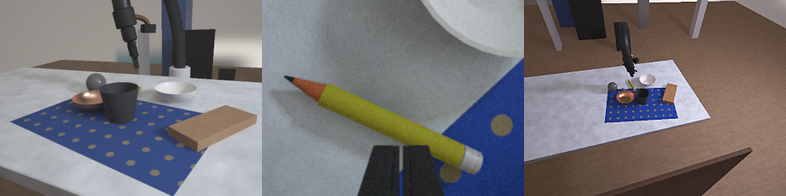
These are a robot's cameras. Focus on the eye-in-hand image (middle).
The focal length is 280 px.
The marker at pixel (390, 124) sits 17.2 centimeters from the camera.
Of the spot at pixel (390, 131) and the spot at pixel (507, 48), the one farther from the camera is the spot at pixel (390, 131).
Between the spot at pixel (493, 173) and the spot at pixel (460, 30), the object deeper in the scene is the spot at pixel (493, 173).
From the viewpoint of this photo, the spot at pixel (323, 121) is 18.7 centimeters away.
The real-world distance between the spot at pixel (493, 173) and the marker at pixel (390, 124) is approximately 7.9 centimeters.
The spot at pixel (327, 131) lies at roughly 18.8 centimeters from the camera.
